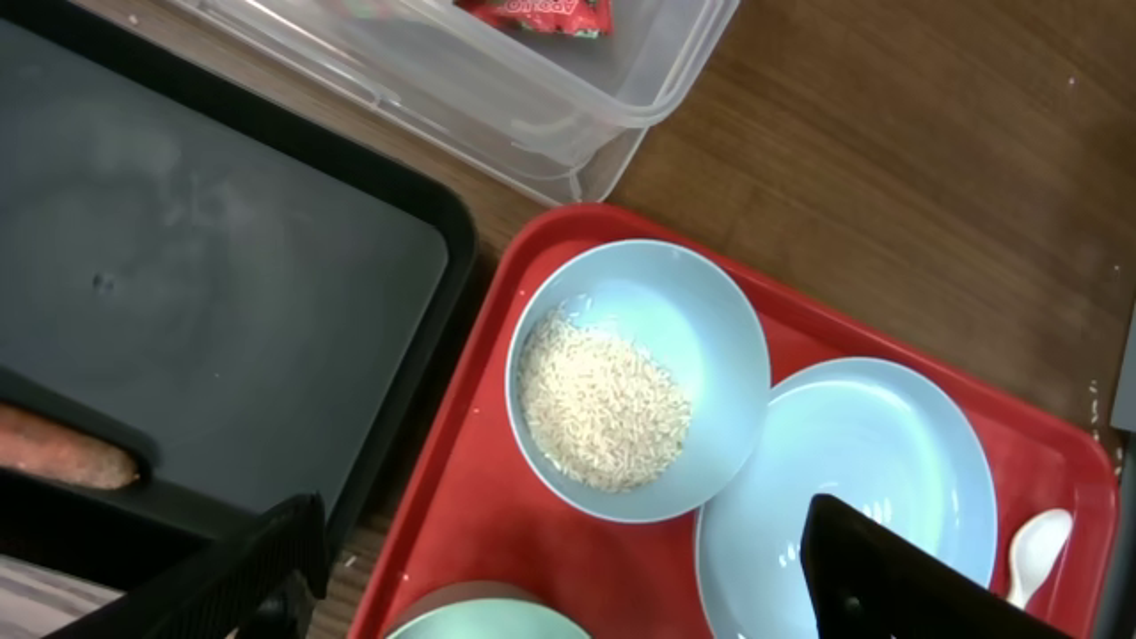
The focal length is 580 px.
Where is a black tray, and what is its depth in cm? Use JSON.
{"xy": [213, 267], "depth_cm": 24.7}
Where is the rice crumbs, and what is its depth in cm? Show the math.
Pixel: (604, 407)
Endpoints: (520, 376), (683, 447)
Size in pixels = sqrt((683 - 520)**2 + (447 - 376)**2) = 178 px
Actual size ~ 8.8 cm
Depth = focal length * actual size / size in pixels = 580 * 8.8 / 178 = 28.7 cm
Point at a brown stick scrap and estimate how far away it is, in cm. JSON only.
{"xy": [61, 453], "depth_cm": 21.7}
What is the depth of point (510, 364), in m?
0.26
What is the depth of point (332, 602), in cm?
25.8
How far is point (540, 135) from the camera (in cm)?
27.7
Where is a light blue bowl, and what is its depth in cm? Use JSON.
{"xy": [710, 338], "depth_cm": 28.1}
